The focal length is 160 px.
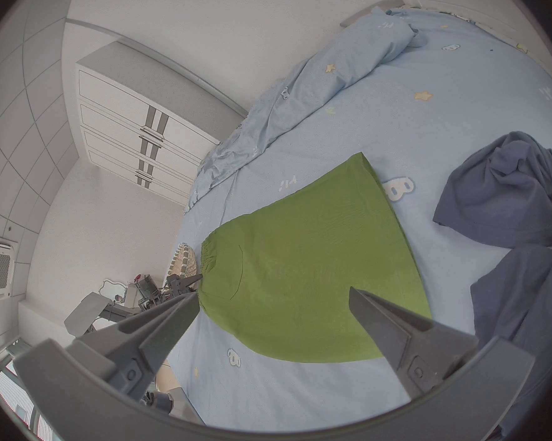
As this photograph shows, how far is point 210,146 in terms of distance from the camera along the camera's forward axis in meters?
1.244

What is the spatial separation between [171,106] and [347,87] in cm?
125.0

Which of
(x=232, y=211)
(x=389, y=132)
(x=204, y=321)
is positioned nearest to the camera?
(x=389, y=132)

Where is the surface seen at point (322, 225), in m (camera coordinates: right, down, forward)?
(0.072, 0.009, 0.247)

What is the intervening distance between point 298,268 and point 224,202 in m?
0.462

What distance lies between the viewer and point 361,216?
0.211 meters

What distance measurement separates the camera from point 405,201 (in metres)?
0.175

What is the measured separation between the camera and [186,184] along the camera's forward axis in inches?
70.16

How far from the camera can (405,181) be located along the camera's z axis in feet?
0.597

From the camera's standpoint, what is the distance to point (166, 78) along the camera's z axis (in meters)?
0.899

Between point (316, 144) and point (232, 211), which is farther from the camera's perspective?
point (232, 211)

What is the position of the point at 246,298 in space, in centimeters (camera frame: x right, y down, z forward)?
(-5.5, 14.8, 28.9)

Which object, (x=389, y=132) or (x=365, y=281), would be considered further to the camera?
(x=389, y=132)

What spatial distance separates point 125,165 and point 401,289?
2.508 m

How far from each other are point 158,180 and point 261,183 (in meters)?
1.973

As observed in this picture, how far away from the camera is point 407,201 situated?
173mm

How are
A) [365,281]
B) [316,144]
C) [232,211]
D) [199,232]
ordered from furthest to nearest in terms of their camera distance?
[199,232]
[232,211]
[316,144]
[365,281]

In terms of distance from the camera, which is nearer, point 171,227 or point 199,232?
point 199,232

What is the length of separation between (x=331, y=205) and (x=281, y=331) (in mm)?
204

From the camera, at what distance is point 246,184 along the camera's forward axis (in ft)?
1.776

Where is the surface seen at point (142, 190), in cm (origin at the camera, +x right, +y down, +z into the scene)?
(-203.6, -45.2, 199.6)

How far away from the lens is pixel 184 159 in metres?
1.390

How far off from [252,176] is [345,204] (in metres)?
0.367
